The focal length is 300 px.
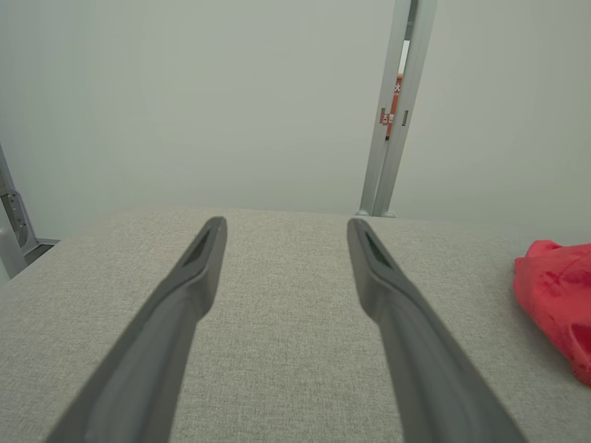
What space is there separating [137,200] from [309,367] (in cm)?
72.2

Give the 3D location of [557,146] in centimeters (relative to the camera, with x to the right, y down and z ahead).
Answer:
(62.1, -17.8, 73.0)

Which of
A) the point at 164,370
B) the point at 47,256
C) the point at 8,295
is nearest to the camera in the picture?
the point at 164,370

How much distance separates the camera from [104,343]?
0.806 feet

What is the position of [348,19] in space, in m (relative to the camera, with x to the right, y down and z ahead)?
(0.109, -0.412, 0.601)

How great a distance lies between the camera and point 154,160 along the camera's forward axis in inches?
28.98

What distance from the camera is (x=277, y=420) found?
0.681 ft

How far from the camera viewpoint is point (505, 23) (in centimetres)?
60.7

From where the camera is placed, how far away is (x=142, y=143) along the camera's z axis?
2.346 ft

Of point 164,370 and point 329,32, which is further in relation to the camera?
point 329,32

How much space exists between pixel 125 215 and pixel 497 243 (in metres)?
0.558

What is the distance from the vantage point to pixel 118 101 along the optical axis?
665 mm

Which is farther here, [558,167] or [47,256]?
[558,167]

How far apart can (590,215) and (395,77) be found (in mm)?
659

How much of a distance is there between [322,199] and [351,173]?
9.8 centimetres

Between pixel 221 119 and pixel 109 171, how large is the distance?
0.338 metres

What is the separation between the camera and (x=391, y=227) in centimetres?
46.3

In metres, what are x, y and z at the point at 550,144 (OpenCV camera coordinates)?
(0.602, -0.183, 0.727)

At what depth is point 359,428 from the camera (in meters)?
0.208

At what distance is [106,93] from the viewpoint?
0.657 meters

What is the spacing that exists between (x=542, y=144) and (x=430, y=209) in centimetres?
28.6

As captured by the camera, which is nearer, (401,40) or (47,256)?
(47,256)

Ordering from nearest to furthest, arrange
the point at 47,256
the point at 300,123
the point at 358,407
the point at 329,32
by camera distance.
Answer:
the point at 358,407
the point at 47,256
the point at 329,32
the point at 300,123
